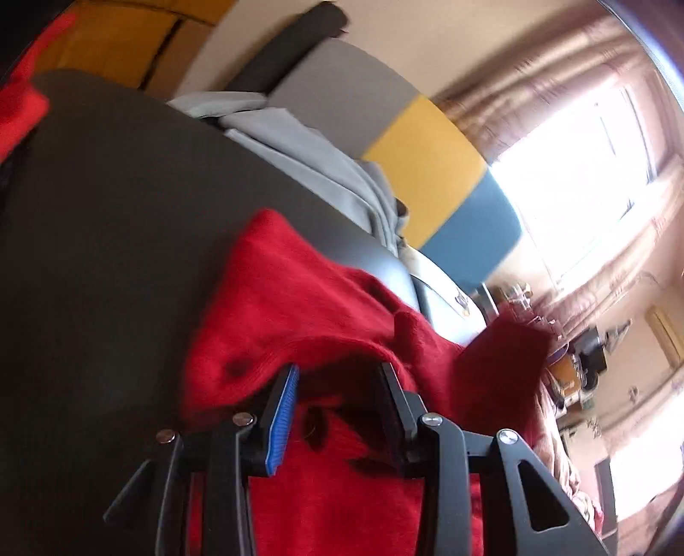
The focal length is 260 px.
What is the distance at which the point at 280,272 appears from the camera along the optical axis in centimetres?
16.2

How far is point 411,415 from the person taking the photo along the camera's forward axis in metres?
0.084

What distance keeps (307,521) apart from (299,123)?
80.1cm

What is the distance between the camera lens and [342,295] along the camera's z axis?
0.638 ft

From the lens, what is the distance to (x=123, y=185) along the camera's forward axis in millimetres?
141

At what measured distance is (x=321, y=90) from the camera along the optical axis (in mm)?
646

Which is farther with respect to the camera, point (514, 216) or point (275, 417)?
point (514, 216)

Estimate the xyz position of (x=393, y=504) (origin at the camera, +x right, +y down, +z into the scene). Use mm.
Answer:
(32, 113, 108)

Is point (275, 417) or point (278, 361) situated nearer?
point (275, 417)

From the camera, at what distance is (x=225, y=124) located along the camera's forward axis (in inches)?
17.98

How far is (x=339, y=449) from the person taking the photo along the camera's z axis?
120 mm

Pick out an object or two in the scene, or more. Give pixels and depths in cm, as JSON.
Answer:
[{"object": "red sweater", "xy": [308, 300], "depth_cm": 16.4}]

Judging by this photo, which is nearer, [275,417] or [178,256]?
[275,417]

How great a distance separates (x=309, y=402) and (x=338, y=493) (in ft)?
0.174

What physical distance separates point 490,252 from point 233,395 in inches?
45.37

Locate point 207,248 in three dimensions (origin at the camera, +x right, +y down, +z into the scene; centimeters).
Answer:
(-9.3, -3.5, 17.1)

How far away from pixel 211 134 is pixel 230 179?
115 mm

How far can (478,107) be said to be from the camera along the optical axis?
718 mm
